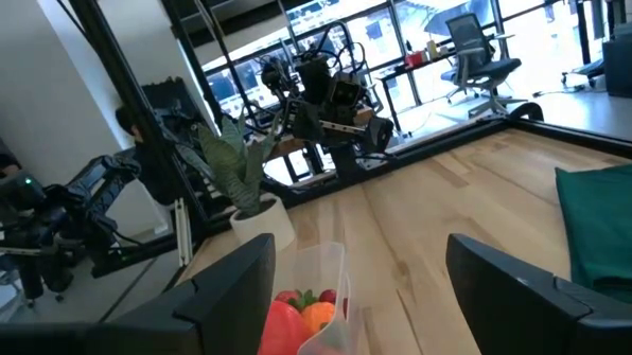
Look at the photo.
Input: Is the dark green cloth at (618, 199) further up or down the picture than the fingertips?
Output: up
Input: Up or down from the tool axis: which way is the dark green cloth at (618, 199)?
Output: down
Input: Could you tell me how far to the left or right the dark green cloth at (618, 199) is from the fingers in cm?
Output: right by 29.9
